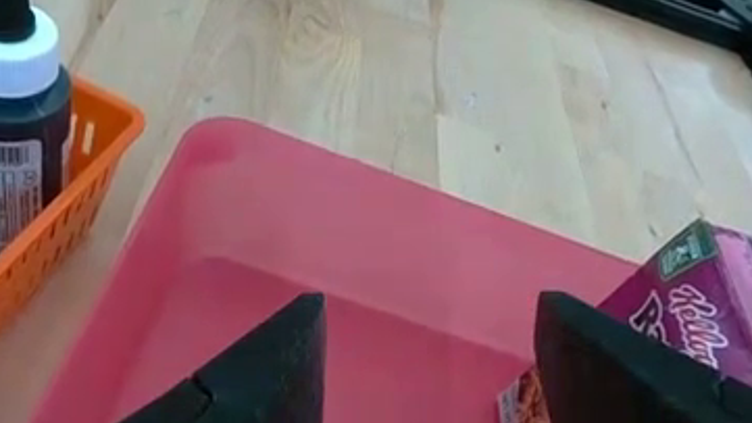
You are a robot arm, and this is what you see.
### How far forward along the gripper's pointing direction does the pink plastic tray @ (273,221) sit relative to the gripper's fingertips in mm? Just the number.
150

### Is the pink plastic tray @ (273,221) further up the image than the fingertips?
yes

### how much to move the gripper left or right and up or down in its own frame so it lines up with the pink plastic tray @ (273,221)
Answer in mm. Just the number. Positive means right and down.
(-47, 44)

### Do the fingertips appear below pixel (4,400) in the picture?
no

